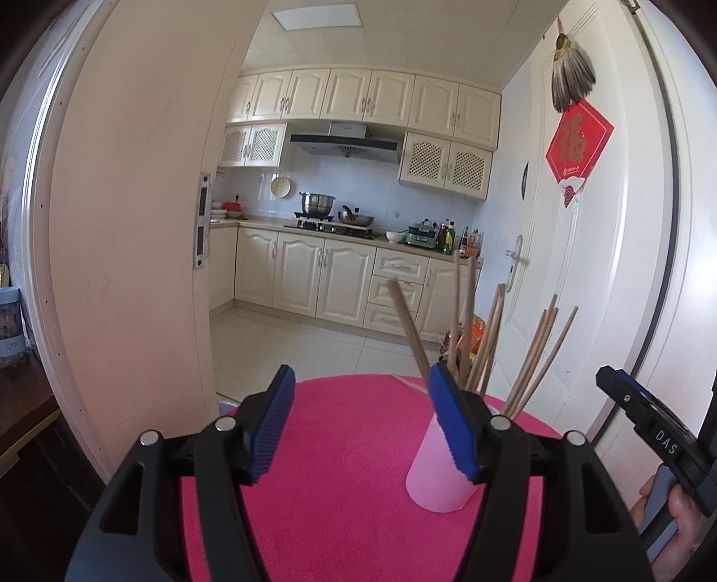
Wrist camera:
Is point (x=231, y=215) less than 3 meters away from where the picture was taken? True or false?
True
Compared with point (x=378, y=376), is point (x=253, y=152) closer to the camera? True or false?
False
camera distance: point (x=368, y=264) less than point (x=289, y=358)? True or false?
False
